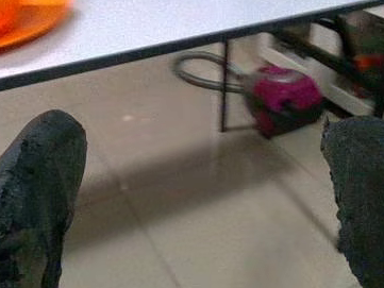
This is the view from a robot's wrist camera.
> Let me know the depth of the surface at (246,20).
around 0.528 meters
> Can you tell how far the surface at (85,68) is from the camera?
around 0.454 meters
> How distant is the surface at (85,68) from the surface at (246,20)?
around 0.209 meters
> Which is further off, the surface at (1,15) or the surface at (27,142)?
the surface at (1,15)
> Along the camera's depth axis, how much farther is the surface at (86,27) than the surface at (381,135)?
around 0.430 meters
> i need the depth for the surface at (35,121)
around 0.092 meters
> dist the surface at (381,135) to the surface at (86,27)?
around 0.483 meters
